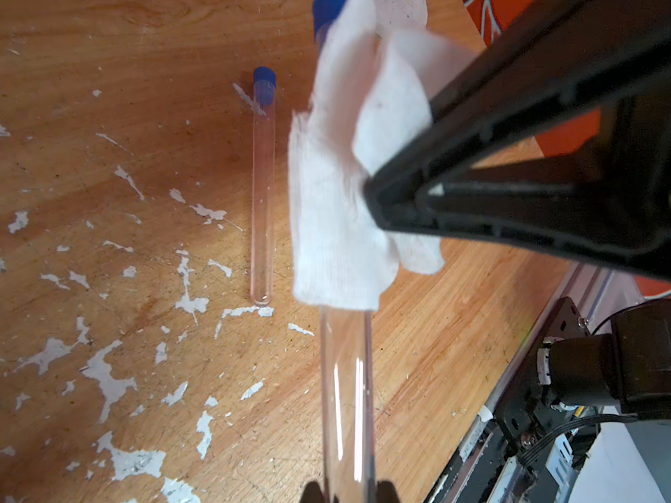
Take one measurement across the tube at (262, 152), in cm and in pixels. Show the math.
True span ≈ 15.9 cm
Edges: (260, 305), (264, 67)
Apparent span = √((264 − 260)² + (305 − 67)²) = 238 px
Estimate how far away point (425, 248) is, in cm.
10.8
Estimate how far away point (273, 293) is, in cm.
23.2
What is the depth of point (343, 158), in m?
0.09
